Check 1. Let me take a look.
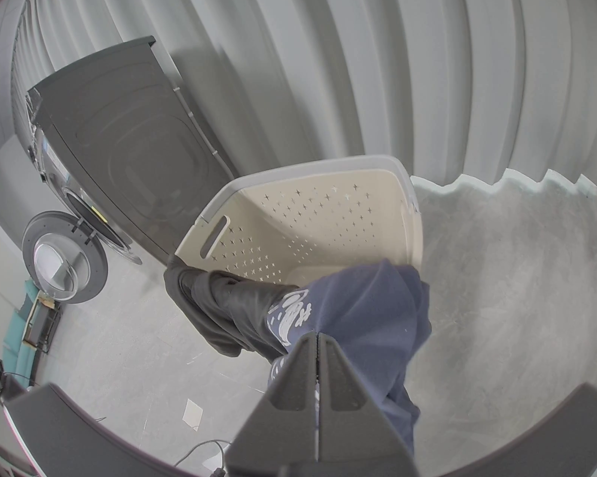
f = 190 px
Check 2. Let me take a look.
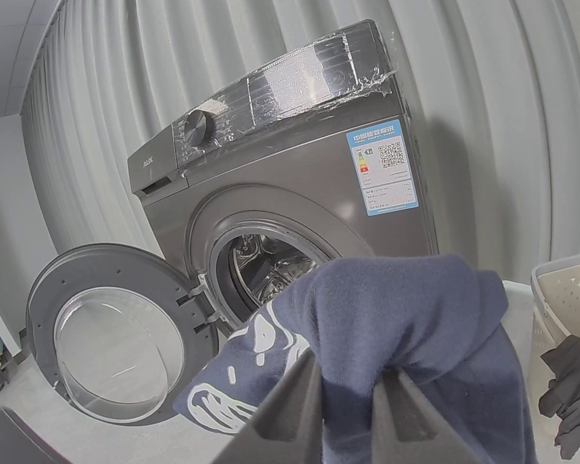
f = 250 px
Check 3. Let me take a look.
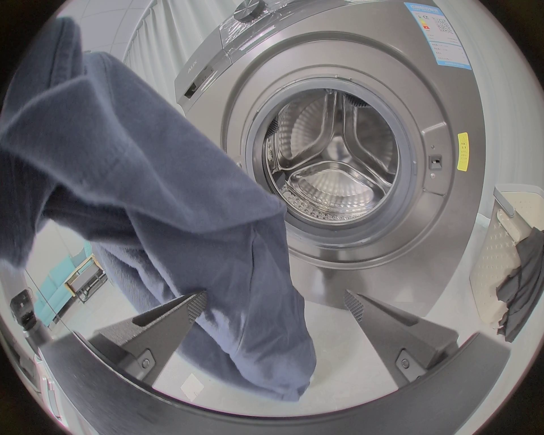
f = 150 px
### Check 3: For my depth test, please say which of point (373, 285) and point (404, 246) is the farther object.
Point (373, 285).

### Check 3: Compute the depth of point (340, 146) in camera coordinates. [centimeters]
That's 44.3 centimetres.

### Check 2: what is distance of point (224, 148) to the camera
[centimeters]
Close to 37.8 centimetres.

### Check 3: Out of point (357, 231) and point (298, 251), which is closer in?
Point (357, 231) is the nearer one.

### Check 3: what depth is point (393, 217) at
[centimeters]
About 21.1 centimetres.

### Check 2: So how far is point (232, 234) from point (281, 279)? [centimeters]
That's roughly 43.7 centimetres.

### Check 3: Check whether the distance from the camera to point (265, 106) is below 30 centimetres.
Yes.

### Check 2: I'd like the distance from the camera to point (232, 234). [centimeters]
Roughly 45.4 centimetres.

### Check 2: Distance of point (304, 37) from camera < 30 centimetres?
No.

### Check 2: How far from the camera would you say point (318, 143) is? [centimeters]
Roughly 30.8 centimetres from the viewpoint.

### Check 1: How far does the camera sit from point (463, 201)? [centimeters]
Estimated at 55.9 centimetres.

